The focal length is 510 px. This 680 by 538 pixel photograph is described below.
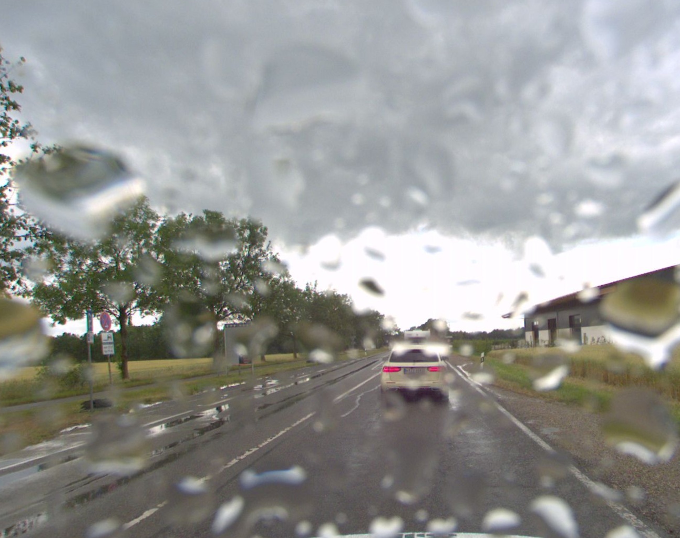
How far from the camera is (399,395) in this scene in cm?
1258

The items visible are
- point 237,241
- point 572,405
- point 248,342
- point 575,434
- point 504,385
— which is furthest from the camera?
point 237,241

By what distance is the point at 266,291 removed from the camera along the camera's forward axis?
149 feet

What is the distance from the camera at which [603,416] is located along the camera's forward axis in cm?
949

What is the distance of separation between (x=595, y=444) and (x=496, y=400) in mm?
5507

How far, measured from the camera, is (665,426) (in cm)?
785

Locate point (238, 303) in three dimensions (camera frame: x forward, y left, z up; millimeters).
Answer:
(41180, 7571, -2780)

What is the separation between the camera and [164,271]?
3147cm

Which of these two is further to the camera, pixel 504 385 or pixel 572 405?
pixel 504 385

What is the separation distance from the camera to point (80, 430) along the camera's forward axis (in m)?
11.8

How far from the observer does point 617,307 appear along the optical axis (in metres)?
57.9

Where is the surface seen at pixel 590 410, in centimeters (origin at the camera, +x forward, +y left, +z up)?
(1029, -555, -304)

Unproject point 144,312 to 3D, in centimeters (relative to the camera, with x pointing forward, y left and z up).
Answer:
(3635, 1281, -305)

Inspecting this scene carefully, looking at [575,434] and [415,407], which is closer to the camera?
[575,434]

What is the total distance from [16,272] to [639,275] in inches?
2362

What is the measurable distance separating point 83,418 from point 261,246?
32742 millimetres

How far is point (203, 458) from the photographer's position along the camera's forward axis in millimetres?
7100

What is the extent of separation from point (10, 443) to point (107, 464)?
4358 millimetres

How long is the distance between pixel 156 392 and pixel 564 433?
19.0 meters

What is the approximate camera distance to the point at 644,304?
57.0m

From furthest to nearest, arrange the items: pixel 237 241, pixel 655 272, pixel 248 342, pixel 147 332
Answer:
pixel 655 272 > pixel 147 332 > pixel 237 241 > pixel 248 342

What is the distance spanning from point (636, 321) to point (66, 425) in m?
61.2

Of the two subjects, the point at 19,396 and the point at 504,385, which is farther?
the point at 19,396
